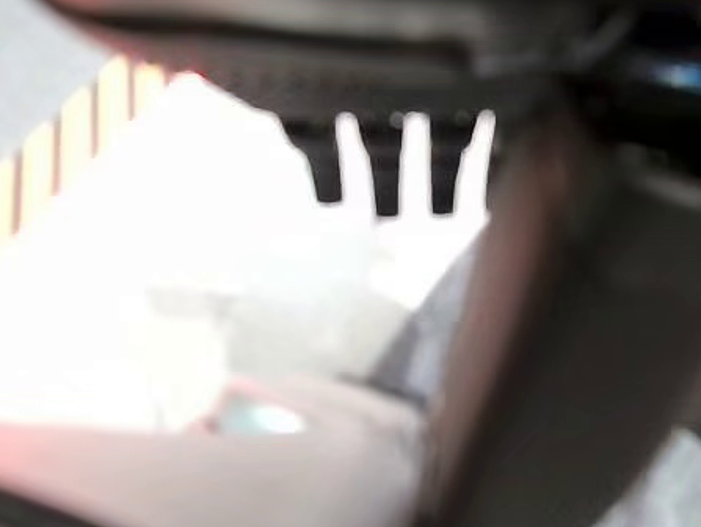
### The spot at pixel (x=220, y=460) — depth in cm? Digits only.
9.0

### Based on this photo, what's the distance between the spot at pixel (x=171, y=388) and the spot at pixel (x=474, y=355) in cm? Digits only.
50.2

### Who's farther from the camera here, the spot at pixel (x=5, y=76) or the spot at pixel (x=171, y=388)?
spot at pixel (x=5, y=76)

